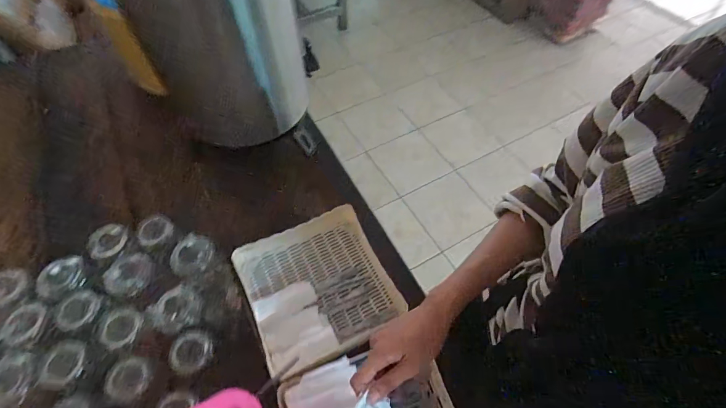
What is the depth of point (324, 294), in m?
0.55
